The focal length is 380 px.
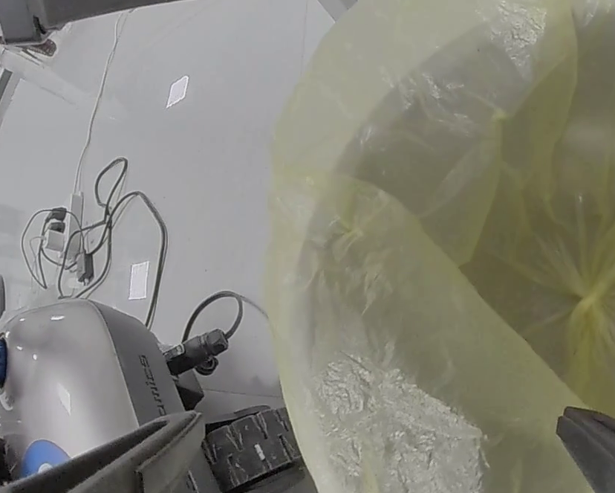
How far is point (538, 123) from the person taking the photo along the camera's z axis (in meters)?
0.130

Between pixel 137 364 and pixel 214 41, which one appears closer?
pixel 137 364

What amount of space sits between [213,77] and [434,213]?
0.658 metres

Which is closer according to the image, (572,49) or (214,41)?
(572,49)

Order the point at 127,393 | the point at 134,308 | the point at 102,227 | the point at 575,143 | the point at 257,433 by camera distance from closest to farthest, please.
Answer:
the point at 575,143
the point at 127,393
the point at 257,433
the point at 134,308
the point at 102,227

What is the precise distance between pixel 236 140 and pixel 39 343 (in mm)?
403

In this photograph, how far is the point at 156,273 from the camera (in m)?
0.639

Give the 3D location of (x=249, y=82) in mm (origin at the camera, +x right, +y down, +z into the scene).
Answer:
(-102, -268, 611)

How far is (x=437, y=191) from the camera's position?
142mm

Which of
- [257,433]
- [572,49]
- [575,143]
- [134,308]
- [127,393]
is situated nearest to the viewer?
[572,49]

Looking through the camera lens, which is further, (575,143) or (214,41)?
(214,41)

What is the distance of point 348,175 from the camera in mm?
139

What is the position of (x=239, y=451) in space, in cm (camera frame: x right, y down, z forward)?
(-6.1, 17.0, 30.5)

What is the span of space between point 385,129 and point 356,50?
3.4 cm

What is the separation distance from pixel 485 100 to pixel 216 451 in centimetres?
32.0

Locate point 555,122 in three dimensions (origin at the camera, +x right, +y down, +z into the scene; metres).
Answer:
(0.101, -0.051, 0.133)

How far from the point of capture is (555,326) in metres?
0.256

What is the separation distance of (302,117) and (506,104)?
7.7cm

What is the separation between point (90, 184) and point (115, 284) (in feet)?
1.114

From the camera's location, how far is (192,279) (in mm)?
573

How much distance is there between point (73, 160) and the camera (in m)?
1.046

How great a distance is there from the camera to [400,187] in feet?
0.464

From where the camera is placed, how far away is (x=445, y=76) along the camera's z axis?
12.2 cm
